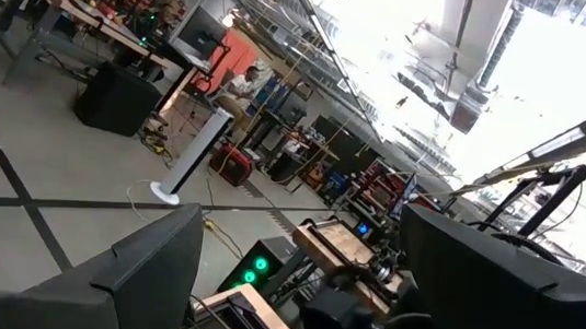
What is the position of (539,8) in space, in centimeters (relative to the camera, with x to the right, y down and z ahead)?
(149.5, -95.3, 220.8)

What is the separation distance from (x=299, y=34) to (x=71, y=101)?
3207mm

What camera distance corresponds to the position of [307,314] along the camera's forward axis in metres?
0.299

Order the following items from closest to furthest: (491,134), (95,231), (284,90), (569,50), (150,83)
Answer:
(95,231)
(569,50)
(150,83)
(491,134)
(284,90)

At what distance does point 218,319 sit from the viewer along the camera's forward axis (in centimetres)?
71.5

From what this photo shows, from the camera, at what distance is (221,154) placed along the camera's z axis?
15.172 feet

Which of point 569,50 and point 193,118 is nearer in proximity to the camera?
point 569,50

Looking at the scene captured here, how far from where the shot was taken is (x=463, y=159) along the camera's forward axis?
4866mm

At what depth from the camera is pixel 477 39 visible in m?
3.820

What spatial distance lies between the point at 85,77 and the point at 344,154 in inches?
139.21

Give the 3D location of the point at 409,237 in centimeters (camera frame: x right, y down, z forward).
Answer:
(3.3, 2.1, 10.4)

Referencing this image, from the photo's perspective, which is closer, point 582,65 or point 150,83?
point 582,65

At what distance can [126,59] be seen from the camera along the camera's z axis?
3513mm

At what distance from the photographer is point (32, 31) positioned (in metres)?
2.674

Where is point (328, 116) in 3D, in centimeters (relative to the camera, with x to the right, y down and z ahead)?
(52.3, -73.4, 543.2)

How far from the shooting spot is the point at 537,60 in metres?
3.032

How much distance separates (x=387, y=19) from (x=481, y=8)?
4.757 feet

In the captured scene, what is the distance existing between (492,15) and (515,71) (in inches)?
22.44

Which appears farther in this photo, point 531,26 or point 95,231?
point 531,26

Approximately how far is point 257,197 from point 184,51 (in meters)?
2.158

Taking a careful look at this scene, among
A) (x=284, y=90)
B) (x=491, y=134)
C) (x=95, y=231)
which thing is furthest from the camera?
(x=284, y=90)

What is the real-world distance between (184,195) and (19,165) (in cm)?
145.4

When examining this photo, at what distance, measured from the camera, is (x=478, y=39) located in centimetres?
380.5
